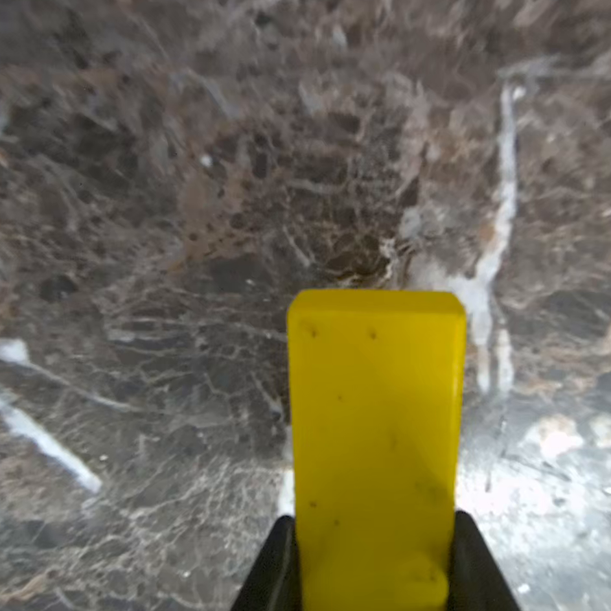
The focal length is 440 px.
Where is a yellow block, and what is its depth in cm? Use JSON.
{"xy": [376, 346], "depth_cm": 6.8}
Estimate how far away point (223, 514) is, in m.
0.121
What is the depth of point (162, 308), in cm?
11.3
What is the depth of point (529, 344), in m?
0.110
